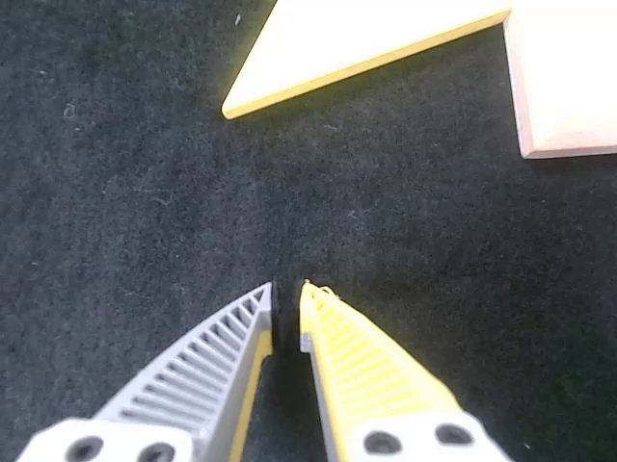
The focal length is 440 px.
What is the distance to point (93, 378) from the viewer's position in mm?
139

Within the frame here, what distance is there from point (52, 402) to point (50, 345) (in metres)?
0.02

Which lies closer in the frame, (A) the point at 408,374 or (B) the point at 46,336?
(A) the point at 408,374

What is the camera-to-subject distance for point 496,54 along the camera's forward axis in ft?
0.47

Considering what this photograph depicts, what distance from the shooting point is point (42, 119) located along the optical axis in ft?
0.49

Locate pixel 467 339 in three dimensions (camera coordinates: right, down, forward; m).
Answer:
(0.051, 0.035, 0.133)

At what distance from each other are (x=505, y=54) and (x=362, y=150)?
2.18 inches

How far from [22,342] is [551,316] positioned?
16.5 centimetres

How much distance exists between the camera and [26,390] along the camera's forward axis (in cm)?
14.0

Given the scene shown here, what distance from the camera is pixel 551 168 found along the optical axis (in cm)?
13.7

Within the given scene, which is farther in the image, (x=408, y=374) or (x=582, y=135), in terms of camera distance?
(x=582, y=135)

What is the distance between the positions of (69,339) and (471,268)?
128mm

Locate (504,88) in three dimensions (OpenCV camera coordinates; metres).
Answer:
(0.066, -0.044, 0.141)

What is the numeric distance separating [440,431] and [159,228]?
103 millimetres

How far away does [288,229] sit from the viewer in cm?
14.0

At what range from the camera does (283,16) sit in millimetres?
143

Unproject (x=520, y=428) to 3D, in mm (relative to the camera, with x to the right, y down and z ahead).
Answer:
(65, 60, 129)

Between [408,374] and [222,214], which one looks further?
[222,214]

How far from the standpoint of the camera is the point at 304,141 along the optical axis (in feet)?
0.47

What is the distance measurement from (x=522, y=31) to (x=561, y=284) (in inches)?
3.09

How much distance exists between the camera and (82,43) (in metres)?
0.15
